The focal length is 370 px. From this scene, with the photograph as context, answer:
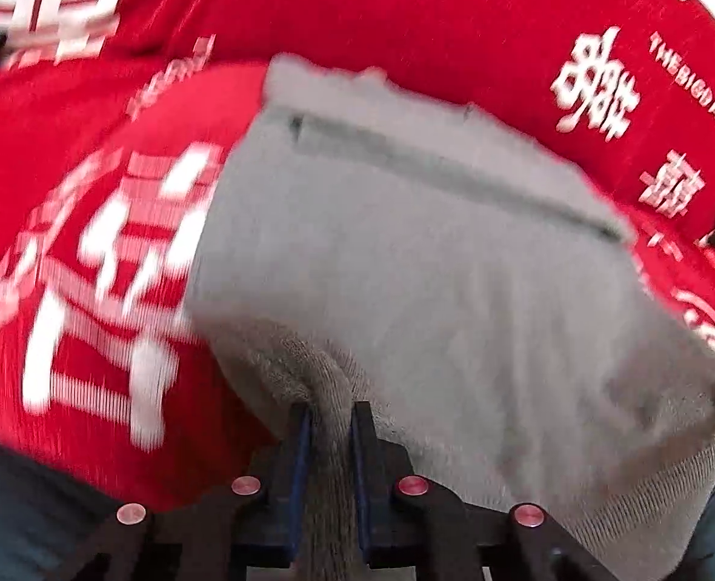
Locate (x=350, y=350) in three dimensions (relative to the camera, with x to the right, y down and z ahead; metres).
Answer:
(-0.003, 0.031, 0.190)

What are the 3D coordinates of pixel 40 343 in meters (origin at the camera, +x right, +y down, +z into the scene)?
(-0.151, 0.022, 0.130)

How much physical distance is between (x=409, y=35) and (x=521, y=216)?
305 millimetres

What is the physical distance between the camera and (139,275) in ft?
0.59

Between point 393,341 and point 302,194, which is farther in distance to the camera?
point 302,194

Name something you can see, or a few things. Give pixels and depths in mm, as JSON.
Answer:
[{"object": "printed cloth", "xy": [389, 6], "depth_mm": 385}, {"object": "grey knit cloth", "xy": [449, 279], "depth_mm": 236}]

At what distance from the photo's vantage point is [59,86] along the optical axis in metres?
0.29

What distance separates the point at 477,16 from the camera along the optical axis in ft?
1.28

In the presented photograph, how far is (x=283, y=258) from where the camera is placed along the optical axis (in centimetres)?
20.7

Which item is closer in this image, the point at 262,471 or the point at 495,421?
the point at 262,471

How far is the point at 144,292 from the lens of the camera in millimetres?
176

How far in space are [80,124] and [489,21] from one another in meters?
0.52

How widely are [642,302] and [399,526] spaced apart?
375mm

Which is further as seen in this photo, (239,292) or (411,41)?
(411,41)

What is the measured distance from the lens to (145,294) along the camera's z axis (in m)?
0.18

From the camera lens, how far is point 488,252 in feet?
0.86

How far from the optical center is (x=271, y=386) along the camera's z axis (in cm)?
13.3
